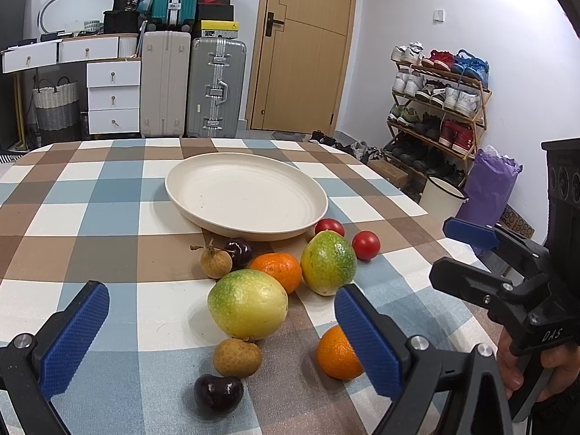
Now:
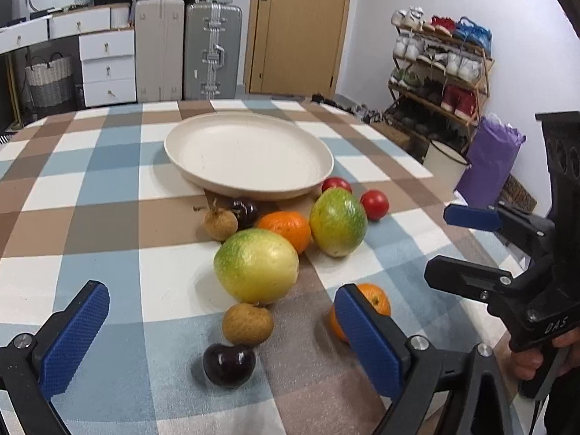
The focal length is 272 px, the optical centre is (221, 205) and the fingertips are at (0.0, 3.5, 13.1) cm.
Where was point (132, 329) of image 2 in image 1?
[128, 357]
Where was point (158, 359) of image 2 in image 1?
[151, 386]
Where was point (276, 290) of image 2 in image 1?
[266, 327]
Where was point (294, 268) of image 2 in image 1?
[283, 307]
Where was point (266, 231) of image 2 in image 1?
[258, 272]
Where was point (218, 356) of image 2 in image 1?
[208, 386]
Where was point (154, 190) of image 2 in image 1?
[154, 226]
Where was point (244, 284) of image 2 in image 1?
[236, 320]
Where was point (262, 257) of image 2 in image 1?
[253, 297]
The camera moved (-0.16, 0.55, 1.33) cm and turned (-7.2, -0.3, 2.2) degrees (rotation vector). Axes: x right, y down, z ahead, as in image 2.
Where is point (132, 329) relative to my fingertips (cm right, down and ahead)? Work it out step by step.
In image 1: (128, 357)
Lens distortion: too large to triangulate
Depth ≈ 17.5 cm
Right of the camera ≈ -6.4 cm
Down from the camera ≈ 9.0 cm
From the fingertips = (right, down, depth) - fingertips = (-6.4, 9.0, 17.5) - (0.0, 3.5, 13.1) = (-6.4, 5.5, 4.4) cm
If I closed now, would that point be between the fingertips? no
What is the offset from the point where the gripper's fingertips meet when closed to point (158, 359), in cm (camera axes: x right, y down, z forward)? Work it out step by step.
In image 1: (151, 386)
Lens distortion: too large to triangulate
Depth ≈ 15.9 cm
Right of the camera ≈ -4.3 cm
Down from the camera ≈ 10.4 cm
From the fingertips = (right, down, depth) - fingertips = (-4.3, 10.4, 15.9) - (0.0, 3.5, 13.1) = (-4.3, 6.9, 2.8) cm
If I closed now, would that point be between the fingertips? no
